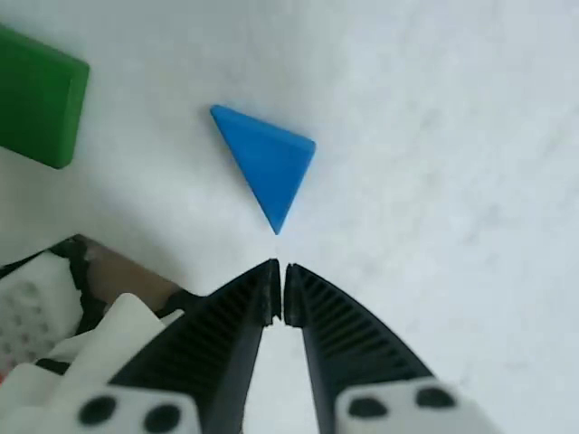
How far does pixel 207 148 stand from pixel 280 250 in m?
0.05

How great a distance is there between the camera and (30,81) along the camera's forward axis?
124mm

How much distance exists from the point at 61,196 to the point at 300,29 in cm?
10.4

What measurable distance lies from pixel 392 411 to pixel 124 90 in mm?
120

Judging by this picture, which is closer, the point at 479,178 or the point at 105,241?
the point at 479,178

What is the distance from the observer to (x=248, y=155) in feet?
0.44

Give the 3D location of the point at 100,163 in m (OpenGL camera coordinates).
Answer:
(-0.070, 0.019, -0.144)

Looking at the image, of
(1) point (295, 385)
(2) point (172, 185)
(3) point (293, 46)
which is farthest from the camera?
(1) point (295, 385)

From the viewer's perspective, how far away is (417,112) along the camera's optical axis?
0.13 m

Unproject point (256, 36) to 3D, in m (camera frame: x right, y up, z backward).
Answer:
(-0.013, 0.054, -0.122)

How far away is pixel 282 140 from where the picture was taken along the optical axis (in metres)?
0.13

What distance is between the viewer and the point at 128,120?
137mm

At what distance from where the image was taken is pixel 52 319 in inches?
5.86

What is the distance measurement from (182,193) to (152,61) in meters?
0.04

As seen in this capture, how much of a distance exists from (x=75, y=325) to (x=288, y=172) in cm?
10.5

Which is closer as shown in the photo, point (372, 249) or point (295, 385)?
point (372, 249)

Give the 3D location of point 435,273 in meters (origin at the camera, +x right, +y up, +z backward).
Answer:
(0.052, -0.021, -0.156)

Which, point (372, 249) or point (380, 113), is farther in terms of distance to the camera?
point (372, 249)

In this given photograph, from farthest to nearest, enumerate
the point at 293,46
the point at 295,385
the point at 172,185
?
the point at 295,385
the point at 172,185
the point at 293,46

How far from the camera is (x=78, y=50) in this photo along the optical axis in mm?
127

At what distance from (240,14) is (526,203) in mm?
110

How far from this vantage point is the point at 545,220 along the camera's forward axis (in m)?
0.14

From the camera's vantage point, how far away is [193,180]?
0.474 ft
